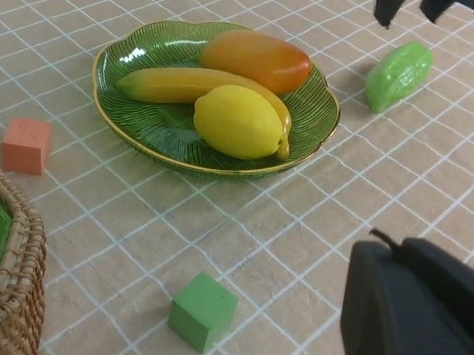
If the hand sits mid-frame, which side of it, left or right, has more room to spare because of the banana? Format: JSON
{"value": "right"}
In a coordinate system for this image where y increases upward, would the green cube at column 203, row 303 get a lower y value than the banana? Format: JSON
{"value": "yes"}
If an object sitting exactly at the photo's centre swapped places with the banana, which way would that object move, left or right? Format: JSON
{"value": "left"}
With y pointing up, when moving the mouse from the green cube at column 203, row 303 to the banana, is the vertical offset negative or positive? Format: JSON
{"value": "positive"}
